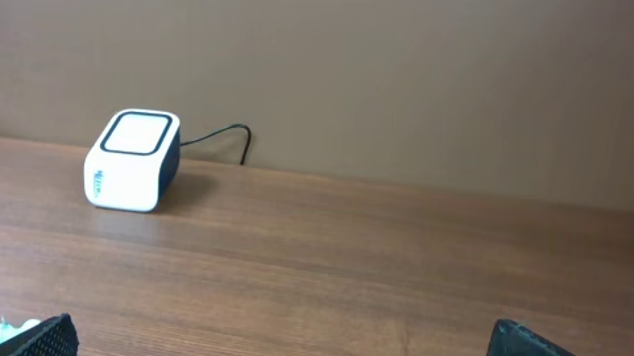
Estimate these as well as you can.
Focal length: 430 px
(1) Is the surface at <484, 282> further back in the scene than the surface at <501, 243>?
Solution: nope
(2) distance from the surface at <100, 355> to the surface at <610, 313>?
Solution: 17.8 inches
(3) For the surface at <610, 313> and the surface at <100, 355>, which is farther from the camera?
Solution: the surface at <610, 313>
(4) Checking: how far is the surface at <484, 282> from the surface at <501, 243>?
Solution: 3.7 inches
